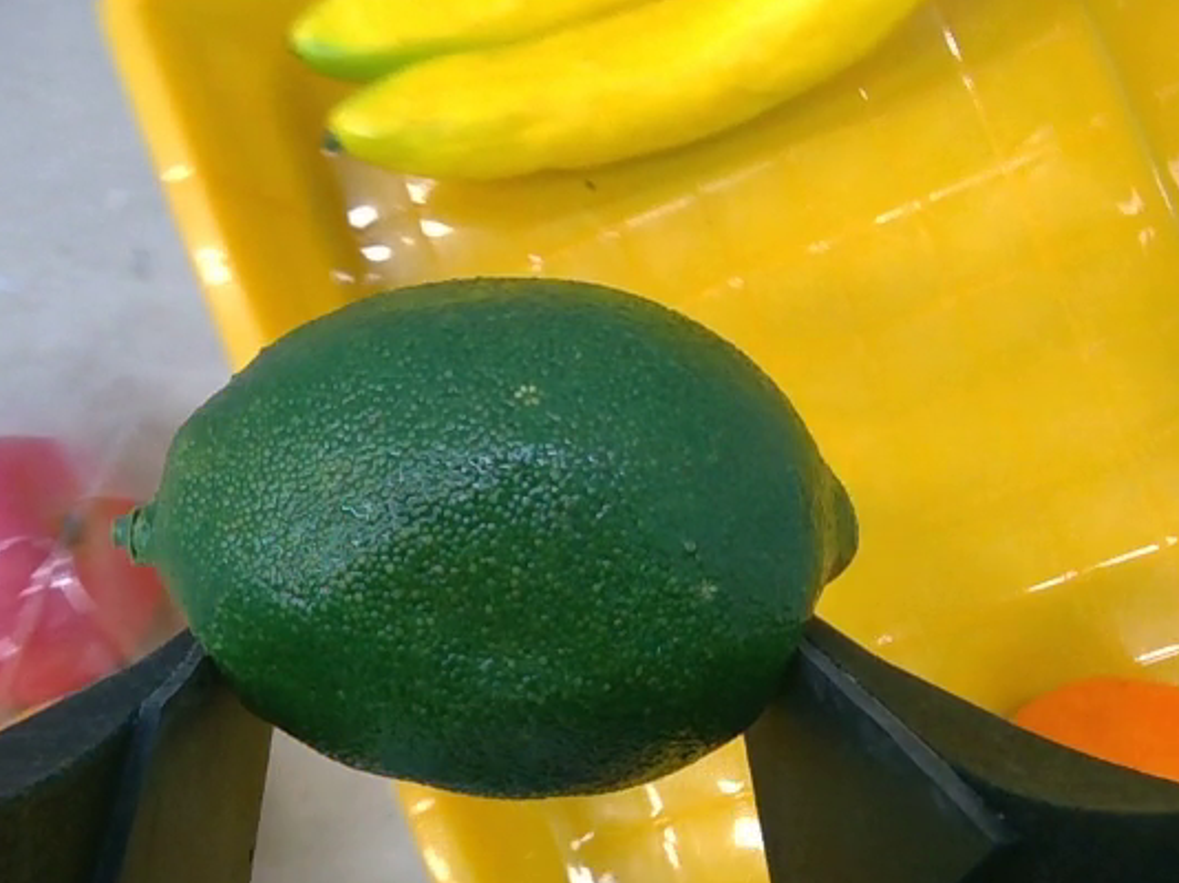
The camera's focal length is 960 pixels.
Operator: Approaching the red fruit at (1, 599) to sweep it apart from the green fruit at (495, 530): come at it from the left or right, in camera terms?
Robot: right
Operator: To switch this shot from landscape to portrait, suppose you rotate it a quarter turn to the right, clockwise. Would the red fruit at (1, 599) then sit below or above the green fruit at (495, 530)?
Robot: above
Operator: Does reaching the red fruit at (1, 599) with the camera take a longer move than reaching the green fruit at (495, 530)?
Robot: yes
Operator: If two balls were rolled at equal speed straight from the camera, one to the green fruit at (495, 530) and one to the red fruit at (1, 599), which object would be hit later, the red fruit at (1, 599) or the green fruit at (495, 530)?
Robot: the red fruit
